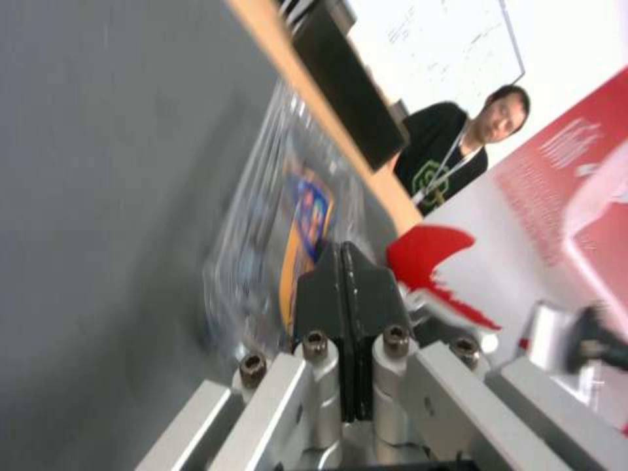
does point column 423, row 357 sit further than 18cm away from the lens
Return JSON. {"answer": false}
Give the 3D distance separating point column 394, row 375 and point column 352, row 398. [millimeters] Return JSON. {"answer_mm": 20}
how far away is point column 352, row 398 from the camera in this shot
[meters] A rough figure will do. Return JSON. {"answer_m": 0.10}
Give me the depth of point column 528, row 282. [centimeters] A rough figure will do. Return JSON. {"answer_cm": 28}
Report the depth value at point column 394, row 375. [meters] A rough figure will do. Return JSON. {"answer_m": 0.09}
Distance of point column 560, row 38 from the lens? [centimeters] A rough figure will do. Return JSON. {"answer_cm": 241}
